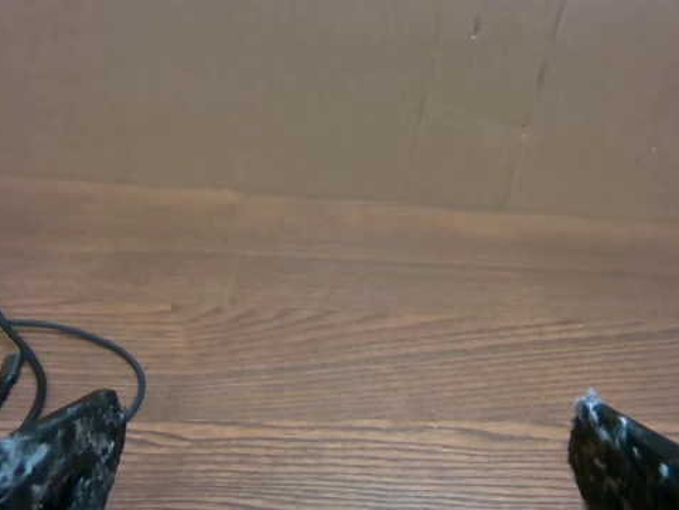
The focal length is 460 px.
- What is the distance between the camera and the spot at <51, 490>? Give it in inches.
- Approx. 3.0 inches.
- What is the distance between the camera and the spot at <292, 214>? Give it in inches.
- Approx. 22.4 inches.
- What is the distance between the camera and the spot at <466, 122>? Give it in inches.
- Approx. 23.3 inches.
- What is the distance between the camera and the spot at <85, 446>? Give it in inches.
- Approx. 3.3 inches.
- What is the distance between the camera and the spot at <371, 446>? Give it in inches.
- Approx. 11.4 inches.
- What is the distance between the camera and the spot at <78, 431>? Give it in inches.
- Approx. 3.2 inches.
